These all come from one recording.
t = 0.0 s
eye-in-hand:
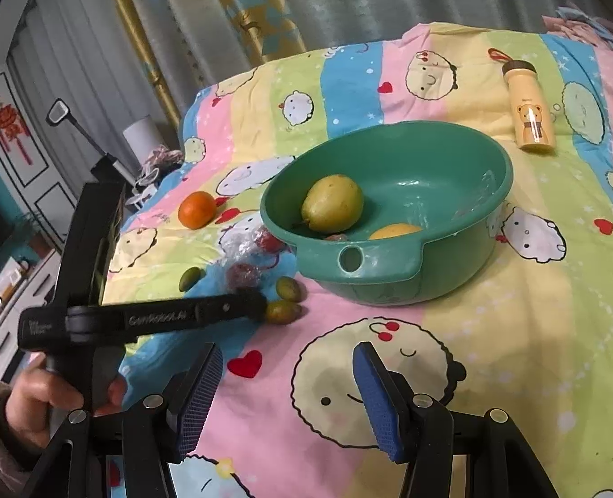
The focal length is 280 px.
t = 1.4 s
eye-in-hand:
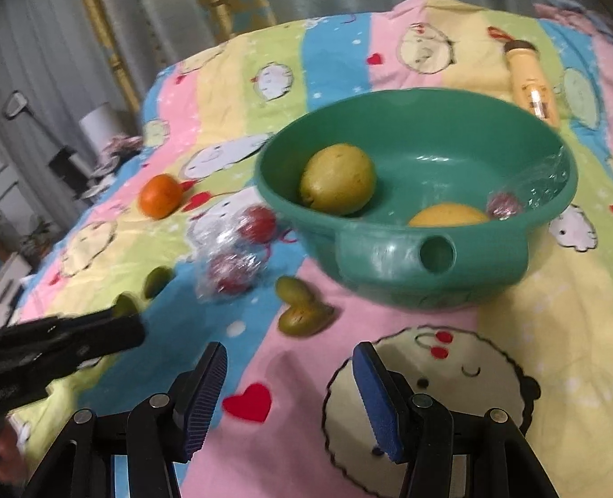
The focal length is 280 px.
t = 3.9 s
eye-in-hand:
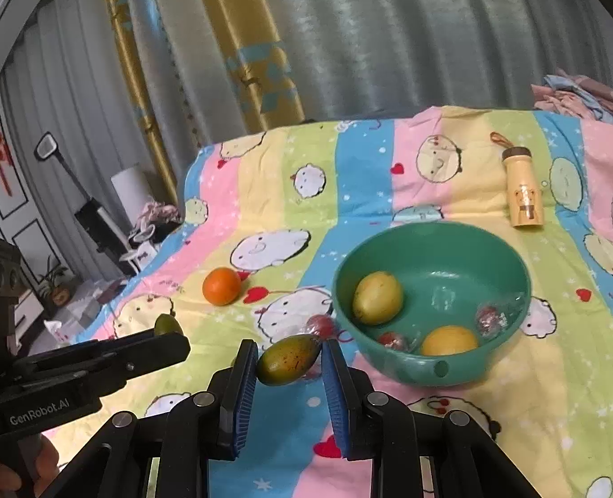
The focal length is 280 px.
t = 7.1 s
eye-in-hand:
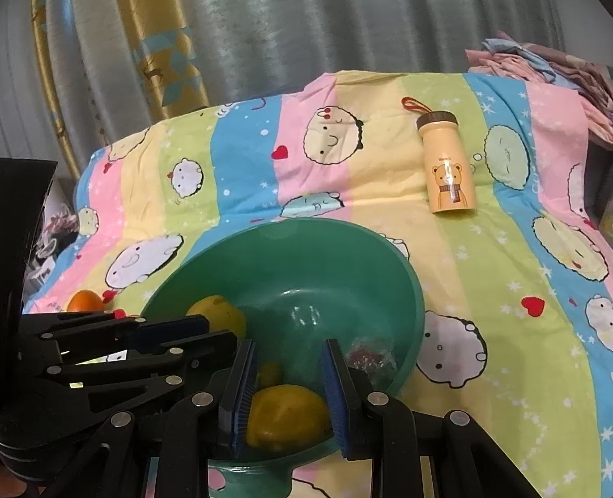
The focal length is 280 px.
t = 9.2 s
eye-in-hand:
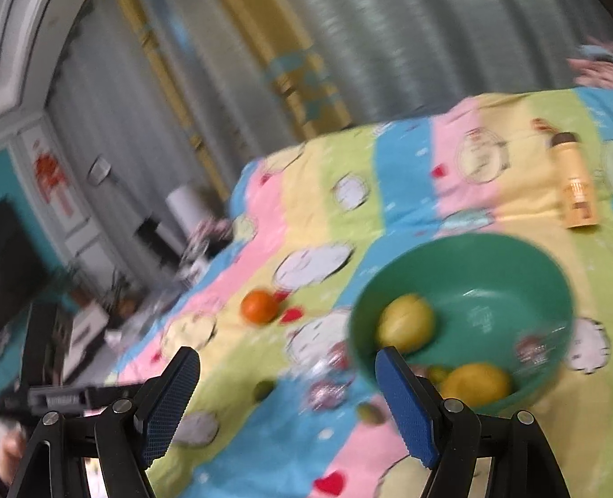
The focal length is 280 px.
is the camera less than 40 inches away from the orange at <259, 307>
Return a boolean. True
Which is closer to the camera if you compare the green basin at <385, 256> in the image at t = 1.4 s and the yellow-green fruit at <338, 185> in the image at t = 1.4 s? The green basin.
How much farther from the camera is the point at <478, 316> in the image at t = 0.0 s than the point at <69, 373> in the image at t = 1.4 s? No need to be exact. 3 inches.
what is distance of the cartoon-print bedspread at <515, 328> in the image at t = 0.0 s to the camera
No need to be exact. 5 inches.
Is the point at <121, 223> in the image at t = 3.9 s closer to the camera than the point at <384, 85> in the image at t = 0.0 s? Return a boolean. False
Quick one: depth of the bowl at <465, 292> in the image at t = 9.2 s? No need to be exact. 11 inches.
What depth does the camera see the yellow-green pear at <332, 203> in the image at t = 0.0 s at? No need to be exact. 10 inches.
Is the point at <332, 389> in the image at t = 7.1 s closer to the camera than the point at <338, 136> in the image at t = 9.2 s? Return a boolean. True
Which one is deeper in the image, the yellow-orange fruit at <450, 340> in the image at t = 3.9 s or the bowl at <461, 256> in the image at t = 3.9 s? The bowl.
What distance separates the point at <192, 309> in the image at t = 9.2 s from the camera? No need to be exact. 22 inches.
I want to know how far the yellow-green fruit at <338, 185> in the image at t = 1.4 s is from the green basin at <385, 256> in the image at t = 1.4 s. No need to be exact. 5 inches.
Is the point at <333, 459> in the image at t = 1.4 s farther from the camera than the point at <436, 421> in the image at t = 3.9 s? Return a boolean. True
